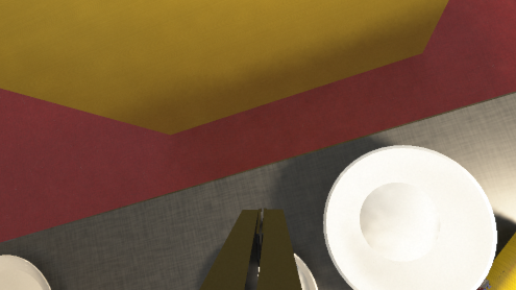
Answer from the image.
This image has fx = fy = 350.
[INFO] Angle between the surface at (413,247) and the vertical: 90°
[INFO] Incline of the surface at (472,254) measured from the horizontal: 61°
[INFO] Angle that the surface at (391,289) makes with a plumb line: 31°
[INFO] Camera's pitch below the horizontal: 73°
